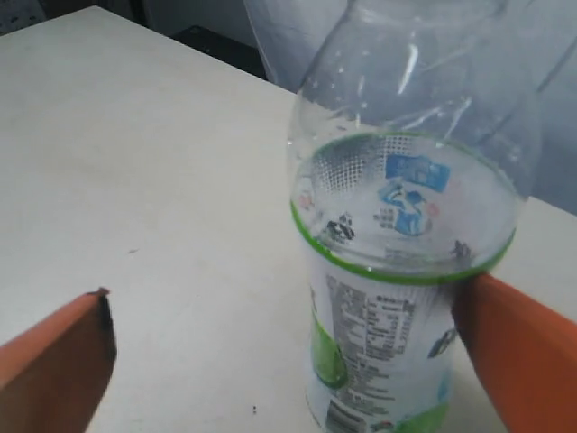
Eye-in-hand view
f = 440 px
- Does the camera see the spot at (267, 85) from a shorter distance than the spot at (151, 149)?
- no
- What distance separates the spot at (15, 206) from the camera?
- 365 mm
- At what distance from the camera does the spot at (207, 115) appear?
- 444 mm
